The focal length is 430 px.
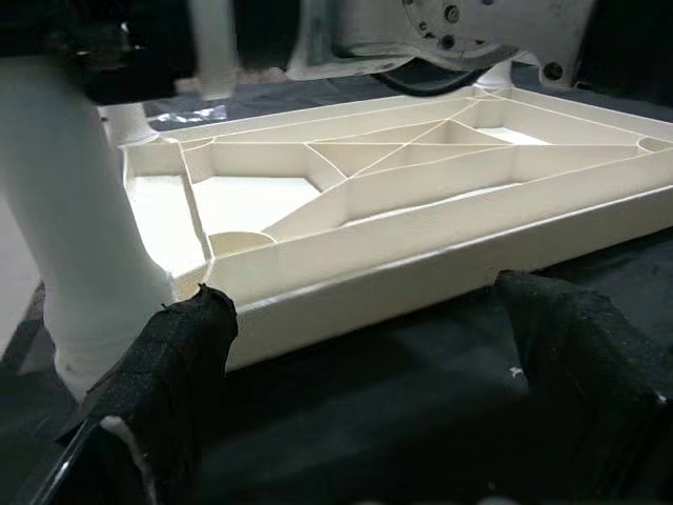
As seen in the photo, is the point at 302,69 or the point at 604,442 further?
the point at 302,69

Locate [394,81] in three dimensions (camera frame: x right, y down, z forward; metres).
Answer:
(0.024, -0.075, 0.183)

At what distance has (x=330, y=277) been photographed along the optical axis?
0.565ft

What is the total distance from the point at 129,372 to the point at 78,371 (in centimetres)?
9.9

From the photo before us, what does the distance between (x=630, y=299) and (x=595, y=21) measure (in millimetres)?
141

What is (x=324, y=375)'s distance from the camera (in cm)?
18.1

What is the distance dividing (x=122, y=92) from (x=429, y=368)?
0.150 meters

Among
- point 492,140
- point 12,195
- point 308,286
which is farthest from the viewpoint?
point 492,140

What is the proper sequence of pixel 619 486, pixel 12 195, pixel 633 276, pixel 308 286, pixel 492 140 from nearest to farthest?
pixel 619 486 < pixel 12 195 < pixel 308 286 < pixel 633 276 < pixel 492 140

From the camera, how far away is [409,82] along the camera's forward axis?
18.3cm

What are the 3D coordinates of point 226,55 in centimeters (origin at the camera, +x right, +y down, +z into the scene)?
(-3.4, -6.0, 12.7)

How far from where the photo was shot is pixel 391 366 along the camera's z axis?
183mm

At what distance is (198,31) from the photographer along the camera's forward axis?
0.386 feet

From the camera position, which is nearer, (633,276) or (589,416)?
(589,416)

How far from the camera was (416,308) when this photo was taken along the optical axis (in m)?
0.205

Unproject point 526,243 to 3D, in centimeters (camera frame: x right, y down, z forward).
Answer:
(8.9, -0.5, 20.2)

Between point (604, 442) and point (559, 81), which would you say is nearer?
point (604, 442)

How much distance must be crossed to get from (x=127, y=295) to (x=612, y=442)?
139 millimetres

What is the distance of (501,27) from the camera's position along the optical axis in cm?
13.8

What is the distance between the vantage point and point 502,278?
104 millimetres

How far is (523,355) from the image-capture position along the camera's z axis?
9.1cm

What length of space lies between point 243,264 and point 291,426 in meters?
0.065
